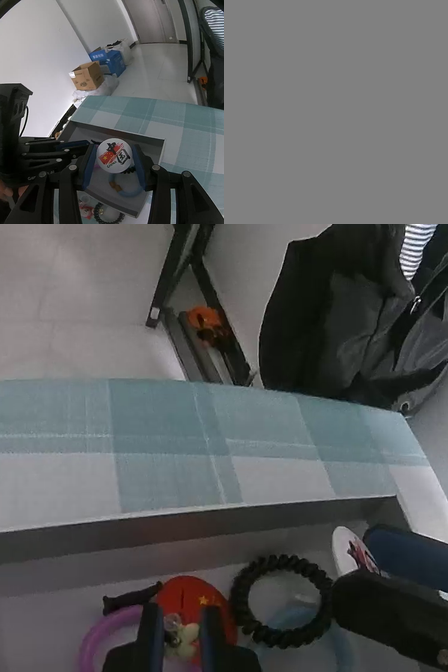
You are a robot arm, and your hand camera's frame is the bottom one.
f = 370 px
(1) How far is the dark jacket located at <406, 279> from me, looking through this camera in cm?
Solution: That's 30.6 cm.
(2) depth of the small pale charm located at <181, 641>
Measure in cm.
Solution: Maybe 11.0 cm.
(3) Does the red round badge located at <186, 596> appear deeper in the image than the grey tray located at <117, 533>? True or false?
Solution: true
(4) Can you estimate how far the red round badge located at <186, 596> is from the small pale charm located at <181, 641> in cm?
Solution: Somewhere around 3.7 cm.
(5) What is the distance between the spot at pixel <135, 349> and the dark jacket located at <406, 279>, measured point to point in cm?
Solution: Approximately 74.0 cm.
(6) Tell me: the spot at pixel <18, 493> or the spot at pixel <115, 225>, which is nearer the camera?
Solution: The spot at pixel <18, 493> is closer to the camera.
